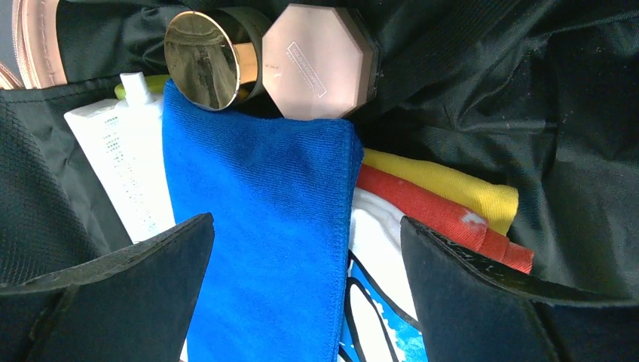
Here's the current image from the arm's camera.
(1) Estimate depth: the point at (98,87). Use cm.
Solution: Approximately 25.2 centimeters.
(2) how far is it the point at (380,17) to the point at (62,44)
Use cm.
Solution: Approximately 21.7 centimeters.
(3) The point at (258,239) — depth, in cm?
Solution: Approximately 20.2 centimeters.
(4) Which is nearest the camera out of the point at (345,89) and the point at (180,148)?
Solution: The point at (345,89).
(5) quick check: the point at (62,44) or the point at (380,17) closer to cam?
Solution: The point at (380,17).
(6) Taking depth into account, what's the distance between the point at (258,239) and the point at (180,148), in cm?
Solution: Approximately 7.8 centimeters.
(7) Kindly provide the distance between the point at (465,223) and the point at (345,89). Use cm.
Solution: Approximately 9.3 centimeters.
